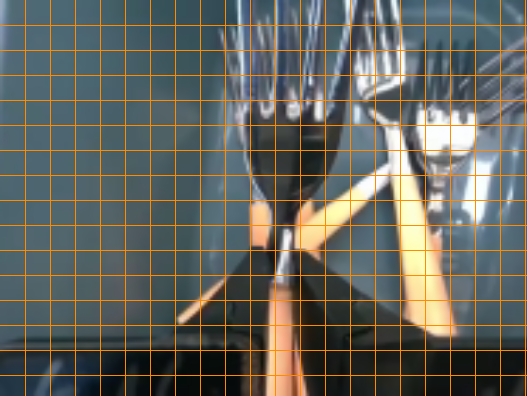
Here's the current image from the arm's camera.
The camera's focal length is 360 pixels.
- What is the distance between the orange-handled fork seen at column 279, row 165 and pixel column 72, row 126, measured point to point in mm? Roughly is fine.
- 75 mm
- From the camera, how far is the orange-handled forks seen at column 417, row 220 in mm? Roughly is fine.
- 162 mm
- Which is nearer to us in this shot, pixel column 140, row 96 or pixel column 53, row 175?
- Pixel column 53, row 175
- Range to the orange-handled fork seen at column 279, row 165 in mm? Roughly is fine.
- 95 mm
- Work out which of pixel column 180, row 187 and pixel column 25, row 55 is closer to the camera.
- Pixel column 25, row 55
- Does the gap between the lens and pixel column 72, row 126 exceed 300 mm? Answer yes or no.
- No
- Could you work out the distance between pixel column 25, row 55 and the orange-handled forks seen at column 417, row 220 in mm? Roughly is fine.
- 160 mm
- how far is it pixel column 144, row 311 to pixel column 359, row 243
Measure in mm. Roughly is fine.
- 110 mm
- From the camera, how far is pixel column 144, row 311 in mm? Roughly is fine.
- 165 mm
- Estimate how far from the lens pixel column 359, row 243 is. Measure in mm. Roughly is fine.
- 179 mm
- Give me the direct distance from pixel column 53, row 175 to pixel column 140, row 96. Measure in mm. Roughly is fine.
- 50 mm
